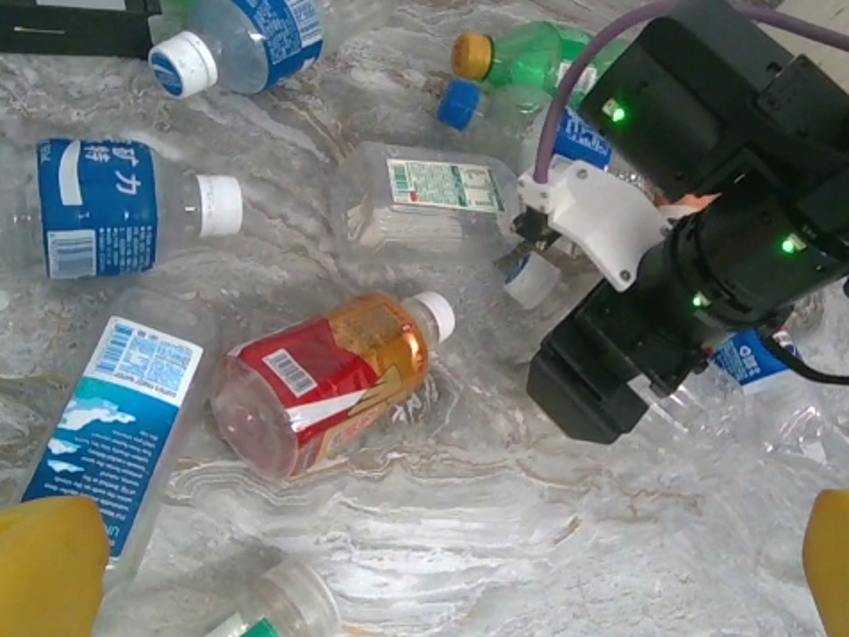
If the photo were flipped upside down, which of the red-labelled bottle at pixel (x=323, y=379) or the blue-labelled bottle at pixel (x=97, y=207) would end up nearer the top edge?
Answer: the red-labelled bottle
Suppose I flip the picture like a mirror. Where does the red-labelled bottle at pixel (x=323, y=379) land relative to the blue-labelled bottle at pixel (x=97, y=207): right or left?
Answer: left
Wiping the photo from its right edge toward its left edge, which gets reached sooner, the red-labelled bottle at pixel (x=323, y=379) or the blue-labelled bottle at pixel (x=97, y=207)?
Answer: the red-labelled bottle
